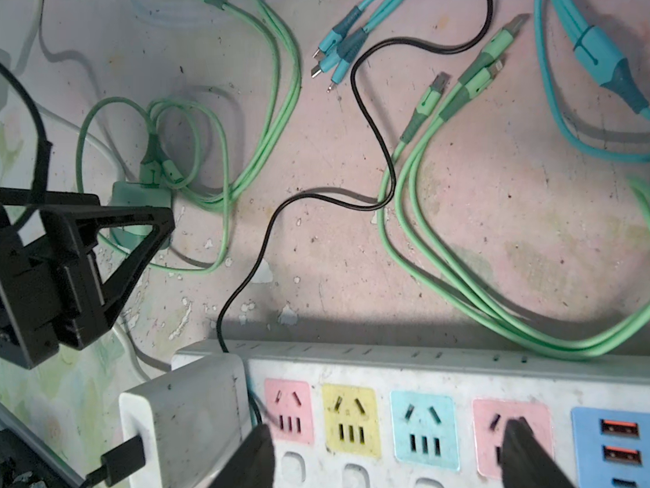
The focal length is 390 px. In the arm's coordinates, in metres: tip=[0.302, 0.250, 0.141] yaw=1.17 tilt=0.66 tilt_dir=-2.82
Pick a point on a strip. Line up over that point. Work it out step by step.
Strip: pixel (479, 384)
Where the gripper would land: (486, 325)
Offset right in the picture ≈ 0.002 m
Offset up in the picture ≈ -0.020 m
Picture right, in the arm's axes = (cos(yaw), sin(yaw)) = (cos(1.17), sin(1.17)) = (0.390, 0.921)
Picture up, in the arm's axes = (-sin(yaw), cos(yaw)) = (-0.921, 0.390)
Move = offset right · picture right + offset up · picture up = 0.002 · (0.390, 0.921) + (-0.020) · (-0.921, 0.390) = (0.019, -0.006) m
Target = tip + move = (0.302, 0.250) + (0.019, -0.006) = (0.321, 0.244) m
Length of the move = √(0.019² + (-0.006)²) = 0.01992 m
Lined up before the move (within 0.02 m)? 0.01992 < 0.02, so yes
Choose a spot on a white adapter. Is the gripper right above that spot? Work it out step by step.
White adapter: pixel (183, 433)
Where the gripper would land: (486, 325)
Offset right in the picture ≈ -0.138 m
Offset up in the picture ≈ -0.052 m
Picture right, in the arm's axes = (cos(yaw), sin(yaw)) = (cos(1.17), sin(1.17)) = (0.390, 0.921)
Picture up, in the arm's axes = (-sin(yaw), cos(yaw)) = (-0.921, 0.390)
Move = offset right · picture right + offset up · picture up = -0.138 · (0.390, 0.921) + (-0.052) · (-0.921, 0.390) = (-0.006, -0.147) m
Target = tip + move = (0.302, 0.250) + (-0.006, -0.147) = (0.296, 0.103) m
Length of the move = √((-0.006)² + (-0.147)²) = 0.147 m
Lined up (within 0.02 m)? 0.147 ≥ 0.02, so no
